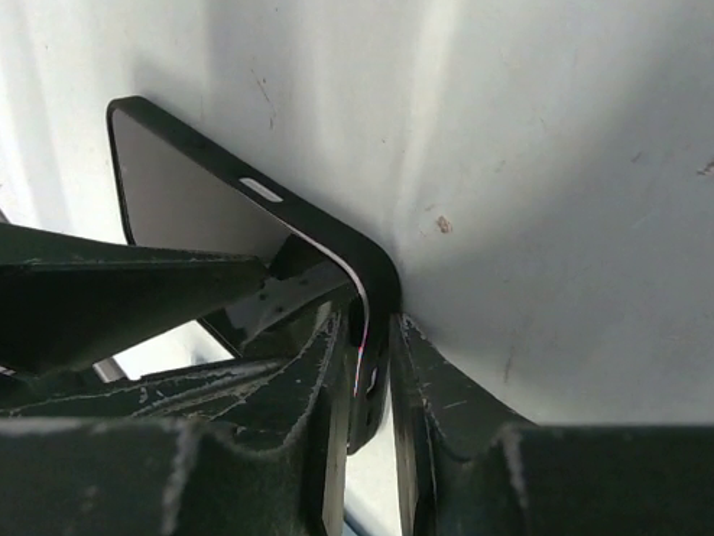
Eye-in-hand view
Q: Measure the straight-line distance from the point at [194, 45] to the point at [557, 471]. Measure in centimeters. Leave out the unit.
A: 18.4
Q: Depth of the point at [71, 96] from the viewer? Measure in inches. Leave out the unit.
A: 11.3
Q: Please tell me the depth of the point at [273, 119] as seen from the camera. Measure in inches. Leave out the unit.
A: 6.4
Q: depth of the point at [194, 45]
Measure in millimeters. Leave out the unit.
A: 183
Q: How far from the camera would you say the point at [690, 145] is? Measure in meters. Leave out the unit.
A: 0.084
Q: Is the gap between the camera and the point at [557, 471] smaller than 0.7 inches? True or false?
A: false
